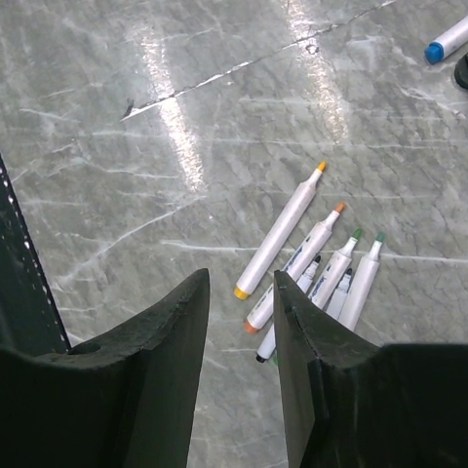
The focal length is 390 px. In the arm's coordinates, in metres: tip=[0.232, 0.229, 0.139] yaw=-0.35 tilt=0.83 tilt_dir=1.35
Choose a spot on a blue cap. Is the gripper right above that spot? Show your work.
Blue cap: pixel (437, 50)
Going straight down, the gripper lands at: (273, 249)
Offset right in the picture ≈ 0.106 m
Offset up in the picture ≈ 0.128 m
Picture right, in the arm's axes = (cos(yaw), sin(yaw)) = (cos(-0.35), sin(-0.35)) = (0.939, -0.343)
Picture up, in the arm's axes = (-sin(yaw), cos(yaw)) = (0.343, 0.939)
Move = offset right × picture right + offset up × picture up = 0.106 × (0.939, -0.343) + 0.128 × (0.343, 0.939) = (0.143, 0.084) m
New position = tip + move = (0.232, 0.229) + (0.143, 0.084) = (0.375, 0.313) m
Length of the move = √(0.143² + 0.084²) = 0.166 m
Lined up (within 0.02 m)? 0.166 ≥ 0.02, so no
